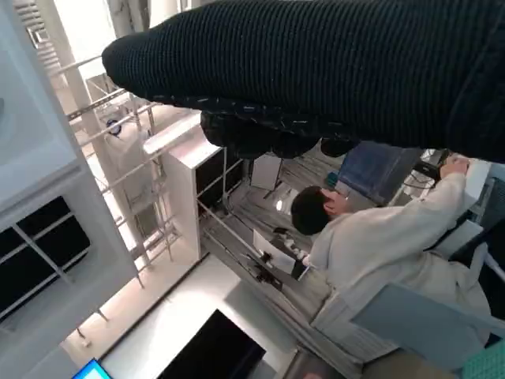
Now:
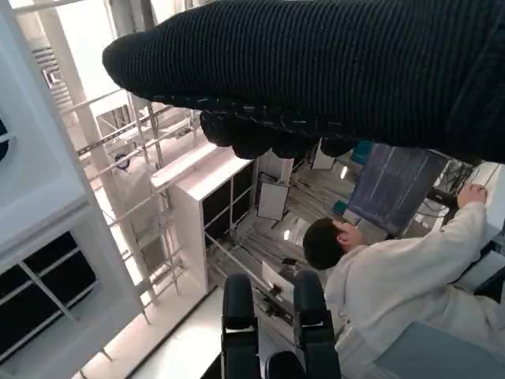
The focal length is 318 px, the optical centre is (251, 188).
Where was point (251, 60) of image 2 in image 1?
on the gripper
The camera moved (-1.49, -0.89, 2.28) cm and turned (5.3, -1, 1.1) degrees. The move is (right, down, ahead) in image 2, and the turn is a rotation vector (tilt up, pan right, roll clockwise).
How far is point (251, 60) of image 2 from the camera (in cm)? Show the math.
In image 1: it moves with the camera, so can't triangulate
Depth by eye ~ 6.8 cm
